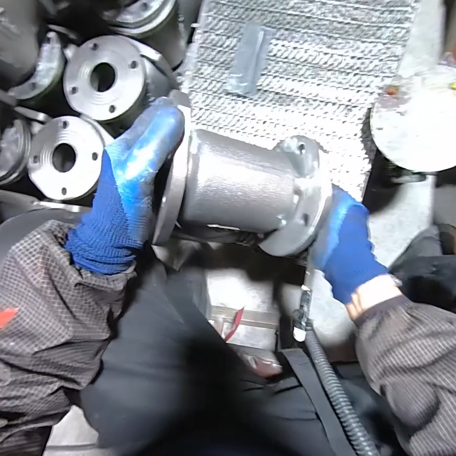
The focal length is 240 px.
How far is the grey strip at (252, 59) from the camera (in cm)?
46.5
